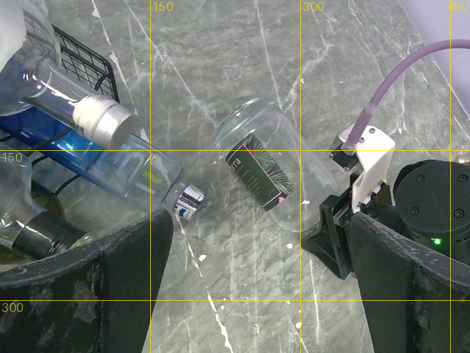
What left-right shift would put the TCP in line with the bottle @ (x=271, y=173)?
right 3 mm
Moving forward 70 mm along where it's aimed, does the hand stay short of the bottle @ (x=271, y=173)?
yes
